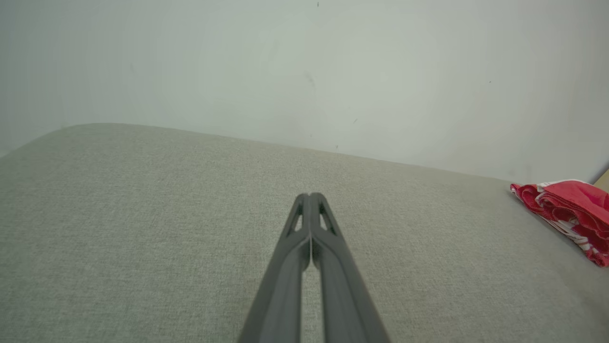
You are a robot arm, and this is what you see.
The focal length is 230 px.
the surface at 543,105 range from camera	676 mm
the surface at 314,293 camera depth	176 mm
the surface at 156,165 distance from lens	280 mm
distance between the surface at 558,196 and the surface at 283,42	588 mm
